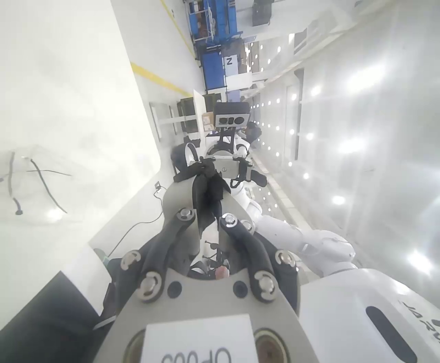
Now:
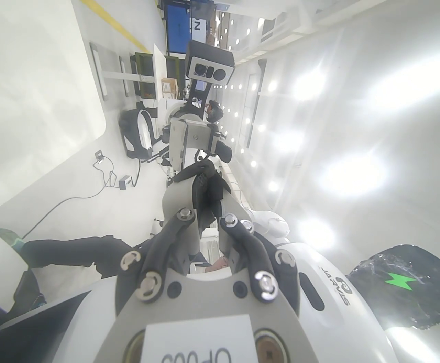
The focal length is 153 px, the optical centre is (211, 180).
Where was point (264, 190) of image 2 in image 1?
[326, 206]
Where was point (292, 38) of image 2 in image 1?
[329, 39]
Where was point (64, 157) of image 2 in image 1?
[133, 192]
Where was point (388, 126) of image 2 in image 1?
out of view
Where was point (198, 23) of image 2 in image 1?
[229, 59]
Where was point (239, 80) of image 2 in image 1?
[276, 94]
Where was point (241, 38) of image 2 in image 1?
[272, 57]
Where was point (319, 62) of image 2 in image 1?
[372, 53]
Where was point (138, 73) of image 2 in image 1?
[183, 114]
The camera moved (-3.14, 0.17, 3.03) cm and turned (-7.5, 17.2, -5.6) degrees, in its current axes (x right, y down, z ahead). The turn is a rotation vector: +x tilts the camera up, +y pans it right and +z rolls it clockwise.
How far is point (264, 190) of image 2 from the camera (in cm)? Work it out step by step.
In image 1: (326, 206)
Lens distortion: small
With the camera's turn undone = (326, 206) rotated by (7.5, -17.2, 5.6) degrees = (263, 191)
Disparity in x = 263 − 264 = -1 px, too small to triangulate
Depth by eye ≈ 576.5 cm
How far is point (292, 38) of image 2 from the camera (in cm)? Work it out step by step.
In image 1: (329, 39)
Lens distortion: small
With the camera's turn undone = (329, 39) rotated by (7.5, -17.2, 5.6) degrees = (290, 38)
Disparity in x = 290 − 292 = -2 px, too small to triangulate
Depth by eye ≈ 428.5 cm
